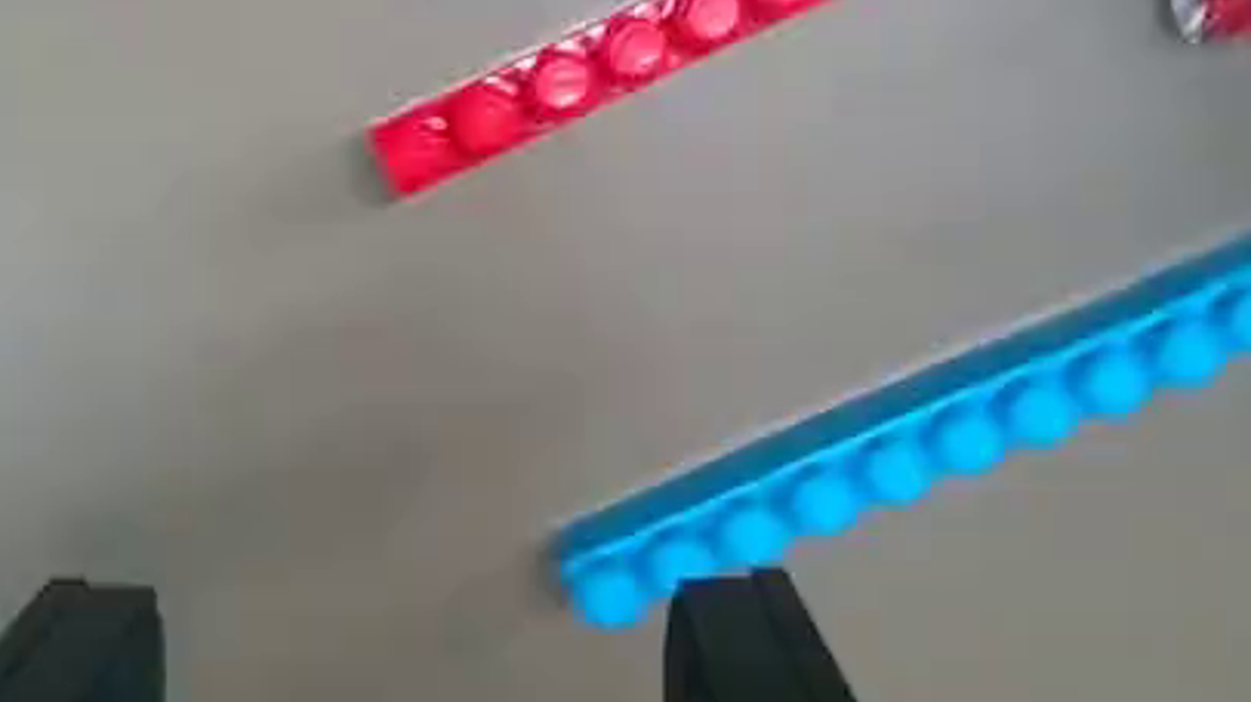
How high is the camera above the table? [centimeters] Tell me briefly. The camera is 50.8cm above the table.
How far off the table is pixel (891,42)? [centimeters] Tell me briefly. Relative to the table, the height of pixel (891,42) is 0.0cm.
